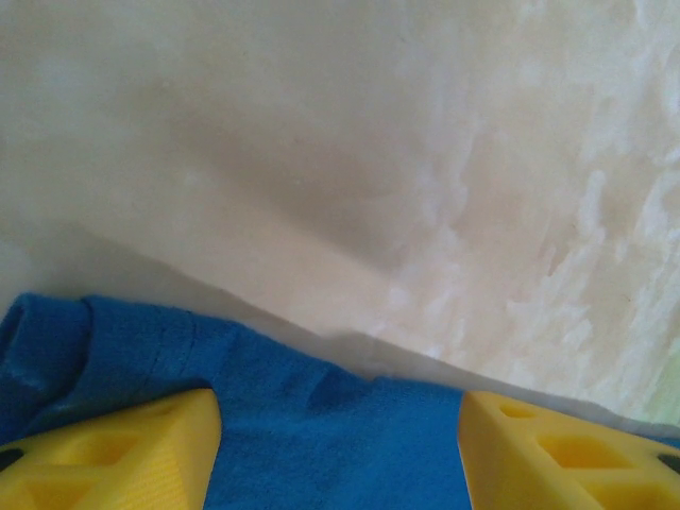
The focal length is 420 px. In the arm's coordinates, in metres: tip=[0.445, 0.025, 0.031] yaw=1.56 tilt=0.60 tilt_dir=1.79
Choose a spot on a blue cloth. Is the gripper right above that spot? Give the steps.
Blue cloth: pixel (317, 436)
Spot straight below the gripper: (307, 381)
Offset right in the picture: about 0.003 m
Offset up in the picture: about -0.019 m
Picture right, in the arm's axes = (cos(yaw), sin(yaw)) = (cos(1.56), sin(1.56)) = (0.011, 1.000)
Picture up, in the arm's axes = (-sin(yaw), cos(yaw)) = (-1.000, 0.011)
Move = offset right * picture right + offset up * picture up = 0.003 * (0.011, 1.000) + (-0.019) * (-1.000, 0.011) = (0.019, 0.003) m
Target = tip + move = (0.445, 0.025) + (0.019, 0.003) = (0.464, 0.028) m
Length of the move = sqrt(0.019^2 + 0.003^2) = 0.019 m
Lined up (within 0.02 m)? 0.019 < 0.02, so yes
